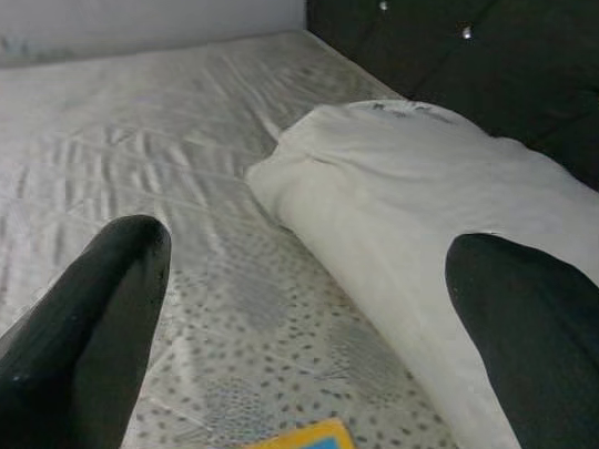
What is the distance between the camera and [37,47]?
114.1 cm

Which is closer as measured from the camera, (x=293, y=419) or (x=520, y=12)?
(x=293, y=419)

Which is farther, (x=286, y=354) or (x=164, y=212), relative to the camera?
(x=164, y=212)

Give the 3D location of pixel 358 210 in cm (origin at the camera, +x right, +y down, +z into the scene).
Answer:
(6.2, -1.5, 47.2)

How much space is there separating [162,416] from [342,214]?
26.8cm

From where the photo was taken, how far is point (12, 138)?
2.763 ft

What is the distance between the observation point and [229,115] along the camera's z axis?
918 mm

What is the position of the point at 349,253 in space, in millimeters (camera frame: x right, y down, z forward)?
(52, 30, 467)

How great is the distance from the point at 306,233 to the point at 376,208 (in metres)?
0.11

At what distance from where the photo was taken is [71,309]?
0.213ft

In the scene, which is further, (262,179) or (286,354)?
(262,179)

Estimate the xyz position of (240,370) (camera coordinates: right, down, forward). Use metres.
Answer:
(-0.061, 0.151, 0.467)

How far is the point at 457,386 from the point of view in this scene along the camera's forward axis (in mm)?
354

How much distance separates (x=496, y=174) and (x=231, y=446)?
1.204 ft

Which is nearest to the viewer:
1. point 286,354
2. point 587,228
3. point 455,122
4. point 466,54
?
point 587,228

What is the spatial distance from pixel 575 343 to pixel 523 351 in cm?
1.3

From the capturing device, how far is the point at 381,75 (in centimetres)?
103.6

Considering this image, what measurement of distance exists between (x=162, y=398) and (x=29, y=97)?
33.57 inches

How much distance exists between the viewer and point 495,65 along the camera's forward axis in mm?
744

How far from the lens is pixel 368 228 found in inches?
17.96

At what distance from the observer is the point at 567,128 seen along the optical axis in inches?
25.93

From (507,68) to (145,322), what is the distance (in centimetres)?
77.8

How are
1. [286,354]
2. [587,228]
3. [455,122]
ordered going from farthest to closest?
[455,122]
[286,354]
[587,228]
